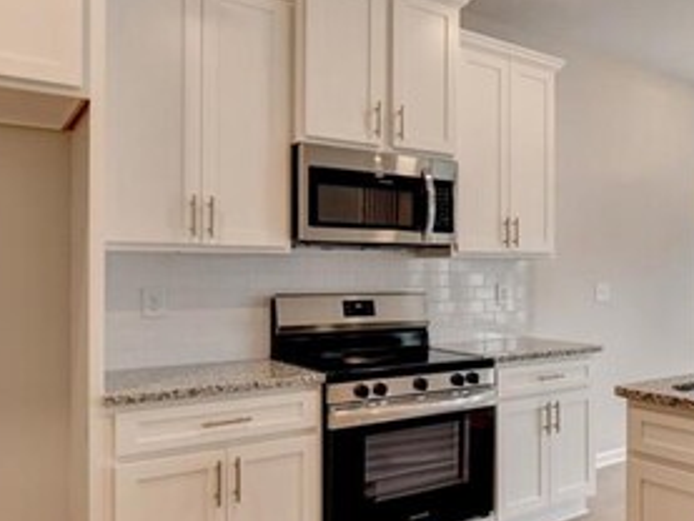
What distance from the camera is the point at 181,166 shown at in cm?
288

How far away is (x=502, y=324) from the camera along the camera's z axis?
4000 mm

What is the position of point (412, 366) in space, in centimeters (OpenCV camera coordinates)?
(29, 44, 300)

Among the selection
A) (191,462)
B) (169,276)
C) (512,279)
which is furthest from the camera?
(512,279)

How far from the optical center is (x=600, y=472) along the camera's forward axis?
4280 millimetres

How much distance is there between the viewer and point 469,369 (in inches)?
124

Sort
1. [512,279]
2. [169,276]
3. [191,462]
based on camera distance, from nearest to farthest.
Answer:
1. [191,462]
2. [169,276]
3. [512,279]

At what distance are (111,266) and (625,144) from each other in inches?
126

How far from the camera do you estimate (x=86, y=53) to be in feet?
8.14

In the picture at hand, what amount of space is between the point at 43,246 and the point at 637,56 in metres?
3.55

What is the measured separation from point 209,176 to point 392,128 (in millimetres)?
793

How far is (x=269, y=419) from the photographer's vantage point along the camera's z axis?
2762 mm

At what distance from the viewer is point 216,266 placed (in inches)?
128

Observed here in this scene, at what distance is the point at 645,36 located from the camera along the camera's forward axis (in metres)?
4.01

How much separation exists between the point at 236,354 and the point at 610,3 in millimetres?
2570

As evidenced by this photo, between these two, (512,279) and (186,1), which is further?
(512,279)

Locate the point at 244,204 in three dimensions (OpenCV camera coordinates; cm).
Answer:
(-37, -23, 298)

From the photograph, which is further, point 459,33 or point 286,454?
point 459,33

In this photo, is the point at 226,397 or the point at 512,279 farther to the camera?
the point at 512,279

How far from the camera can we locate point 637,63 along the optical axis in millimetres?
4528

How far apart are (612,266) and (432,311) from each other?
1.45 meters

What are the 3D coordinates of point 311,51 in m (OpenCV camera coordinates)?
(-0.12, -0.85, 3.00)

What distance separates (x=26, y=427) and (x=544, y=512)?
2.29 m
